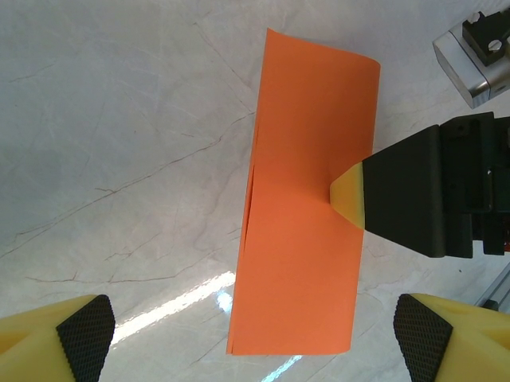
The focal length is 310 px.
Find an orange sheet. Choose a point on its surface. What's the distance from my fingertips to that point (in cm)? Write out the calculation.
Where the fingertips would meet: pixel (253, 310), depth ≈ 9.3 cm
Orange sheet: pixel (300, 251), depth ≈ 19.7 cm
Forward = object depth - fingertip depth = 19.7 - 9.3 = 10.4 cm
Right of the fingertips ≈ 3.0 cm
Down from the fingertips ≈ 0.2 cm
Straight-line distance = √(forward² + right² + down²) = √(10.4² + 3.0² + 0.2²) = 10.8 cm
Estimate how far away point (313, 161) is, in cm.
20.1
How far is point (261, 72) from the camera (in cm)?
18.2
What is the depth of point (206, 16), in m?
0.159
